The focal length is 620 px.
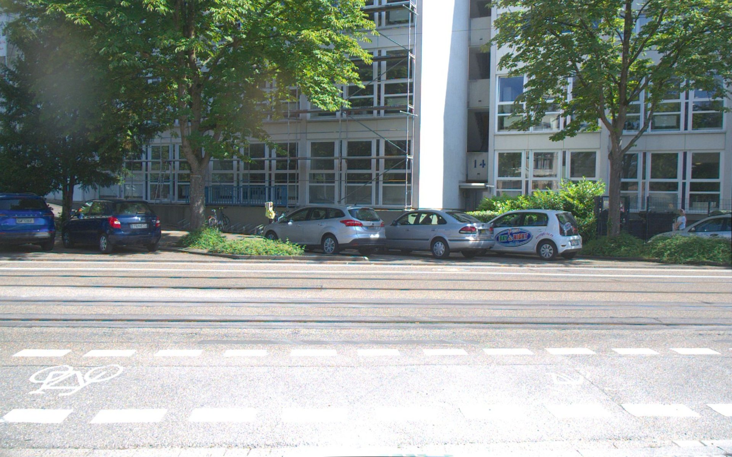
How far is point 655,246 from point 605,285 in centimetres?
794

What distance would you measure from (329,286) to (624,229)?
1701 centimetres

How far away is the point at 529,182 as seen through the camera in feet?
103

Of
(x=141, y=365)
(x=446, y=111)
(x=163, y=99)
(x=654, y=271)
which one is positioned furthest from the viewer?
(x=446, y=111)

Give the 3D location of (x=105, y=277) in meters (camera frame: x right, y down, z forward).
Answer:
(-5.37, 1.01, 12.41)

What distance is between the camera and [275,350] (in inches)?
262

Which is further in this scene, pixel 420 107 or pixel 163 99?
pixel 420 107

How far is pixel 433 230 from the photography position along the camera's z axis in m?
18.3

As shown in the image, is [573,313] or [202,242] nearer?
[573,313]

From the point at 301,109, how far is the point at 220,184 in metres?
5.69

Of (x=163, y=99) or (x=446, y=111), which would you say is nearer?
(x=163, y=99)

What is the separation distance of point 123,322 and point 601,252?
1596 centimetres

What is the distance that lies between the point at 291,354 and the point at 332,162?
80.8ft

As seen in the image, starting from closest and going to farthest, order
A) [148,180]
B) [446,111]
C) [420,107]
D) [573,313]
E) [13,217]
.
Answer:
1. [573,313]
2. [13,217]
3. [420,107]
4. [446,111]
5. [148,180]

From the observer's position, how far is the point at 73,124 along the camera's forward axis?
21581 millimetres

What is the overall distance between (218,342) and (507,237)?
44.6ft

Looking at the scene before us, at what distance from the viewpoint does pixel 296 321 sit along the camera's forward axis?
26.4ft

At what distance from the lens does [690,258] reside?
17808mm

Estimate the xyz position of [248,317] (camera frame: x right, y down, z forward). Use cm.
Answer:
(-165, 119, 822)

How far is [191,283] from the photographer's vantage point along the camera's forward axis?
11544 mm

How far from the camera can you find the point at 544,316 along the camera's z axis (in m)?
8.63

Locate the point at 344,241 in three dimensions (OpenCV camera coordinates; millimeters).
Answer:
(-791, 457, 17741)

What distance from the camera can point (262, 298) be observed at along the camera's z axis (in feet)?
31.8
